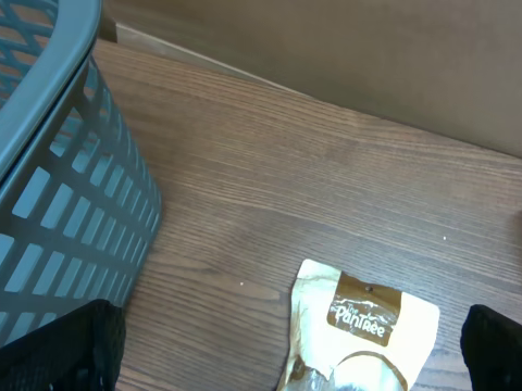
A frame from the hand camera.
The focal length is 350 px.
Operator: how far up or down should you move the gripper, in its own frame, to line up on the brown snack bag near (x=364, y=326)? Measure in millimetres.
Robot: down 203 millimetres
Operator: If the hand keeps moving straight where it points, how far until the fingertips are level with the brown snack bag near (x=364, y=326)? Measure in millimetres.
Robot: 192 millimetres
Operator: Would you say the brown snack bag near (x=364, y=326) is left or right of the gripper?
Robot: right
